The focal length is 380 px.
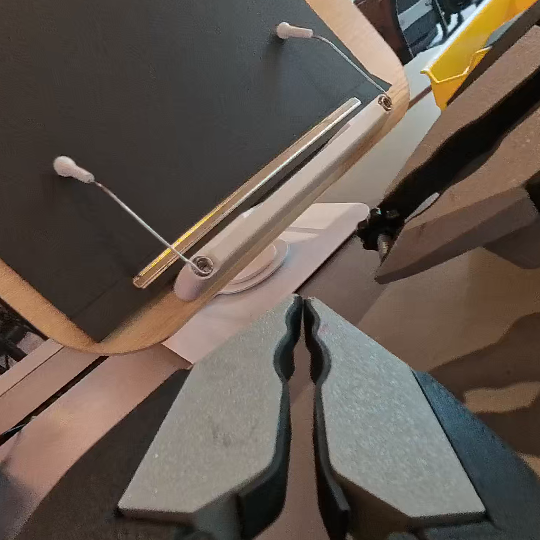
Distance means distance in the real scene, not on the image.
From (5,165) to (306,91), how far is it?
0.20 m

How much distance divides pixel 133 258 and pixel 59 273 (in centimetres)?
3.6

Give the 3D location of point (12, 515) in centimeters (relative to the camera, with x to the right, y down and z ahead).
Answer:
(-18.6, 18.1, 27.1)

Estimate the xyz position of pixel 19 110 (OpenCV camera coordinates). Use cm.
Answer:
(-13.0, -7.9, 23.5)

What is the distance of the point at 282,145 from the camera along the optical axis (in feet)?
0.91

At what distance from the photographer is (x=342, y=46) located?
0.33 meters

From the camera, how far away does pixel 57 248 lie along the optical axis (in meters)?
0.21

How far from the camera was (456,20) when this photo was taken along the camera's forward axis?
354.8cm

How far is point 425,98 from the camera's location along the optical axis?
57.5 centimetres

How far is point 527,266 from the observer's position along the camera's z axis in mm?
154

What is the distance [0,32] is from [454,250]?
0.872 feet

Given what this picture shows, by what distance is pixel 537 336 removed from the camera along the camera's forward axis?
0.18m

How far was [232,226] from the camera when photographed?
229 millimetres

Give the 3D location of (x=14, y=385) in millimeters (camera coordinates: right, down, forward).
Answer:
(-299, 142, 468)

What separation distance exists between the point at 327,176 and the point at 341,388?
0.20 metres

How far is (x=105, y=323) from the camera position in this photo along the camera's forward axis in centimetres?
20.6
